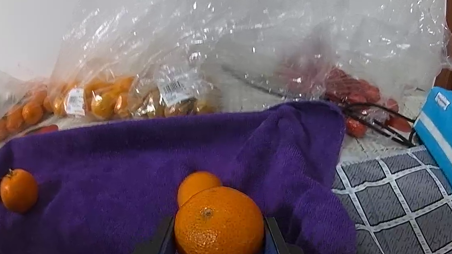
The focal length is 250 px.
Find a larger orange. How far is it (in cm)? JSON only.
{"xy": [219, 224], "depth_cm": 9.9}
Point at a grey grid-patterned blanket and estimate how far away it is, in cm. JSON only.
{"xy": [416, 241], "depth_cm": 12.9}
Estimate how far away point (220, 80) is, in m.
0.258
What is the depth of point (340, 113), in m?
0.201
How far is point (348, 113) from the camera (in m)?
0.229
